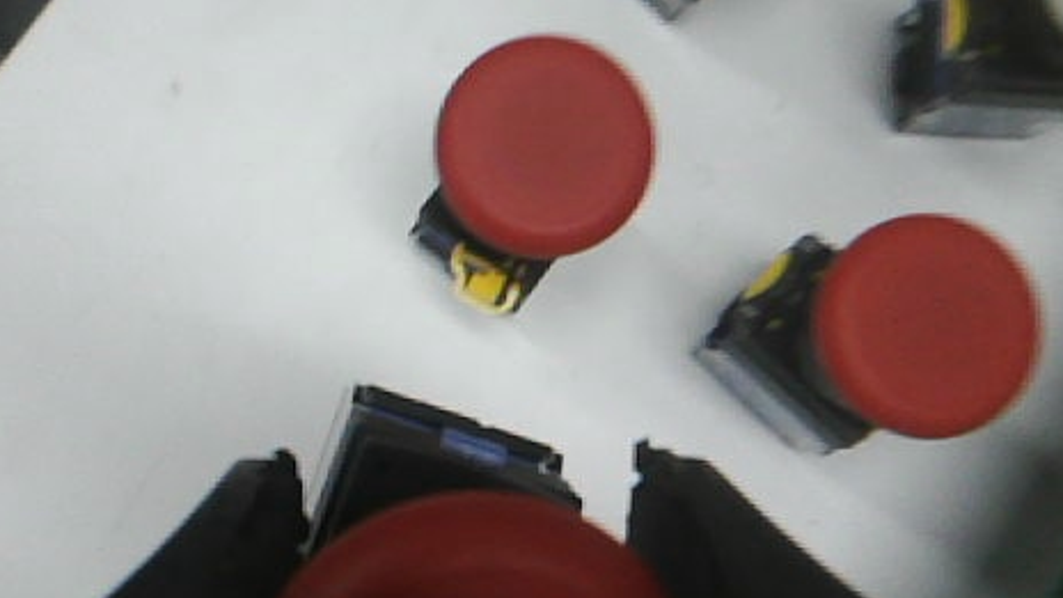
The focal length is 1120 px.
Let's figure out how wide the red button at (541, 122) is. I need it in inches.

About 1.4 in

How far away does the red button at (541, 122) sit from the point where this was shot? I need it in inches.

About 7.5 in

